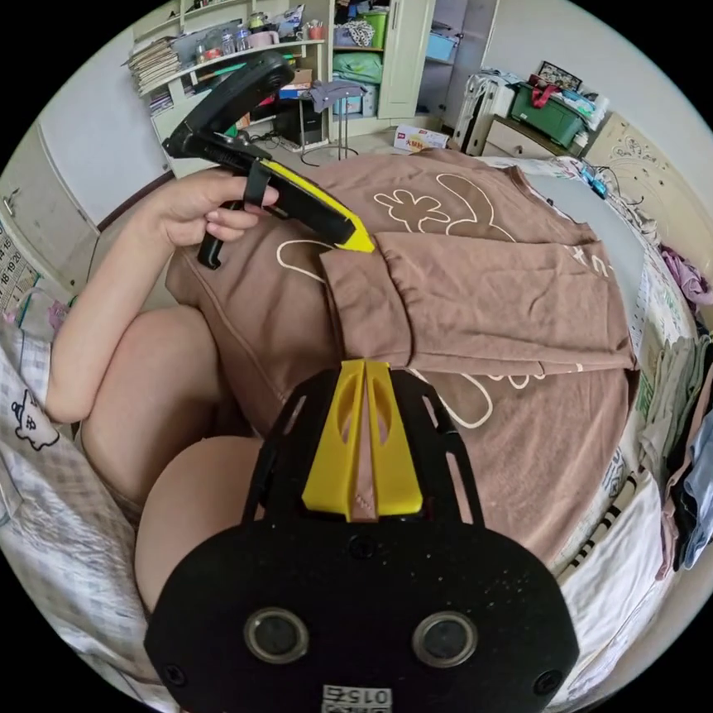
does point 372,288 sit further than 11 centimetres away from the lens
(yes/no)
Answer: yes
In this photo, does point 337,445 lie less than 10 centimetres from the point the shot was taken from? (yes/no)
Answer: yes
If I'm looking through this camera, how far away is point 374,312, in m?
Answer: Its depth is about 0.212 metres.
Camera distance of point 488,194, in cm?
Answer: About 35.4 centimetres from the camera.
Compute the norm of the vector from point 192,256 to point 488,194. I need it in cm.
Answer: Around 52.7 centimetres.
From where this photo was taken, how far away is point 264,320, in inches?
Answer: Maybe 8.5 inches.
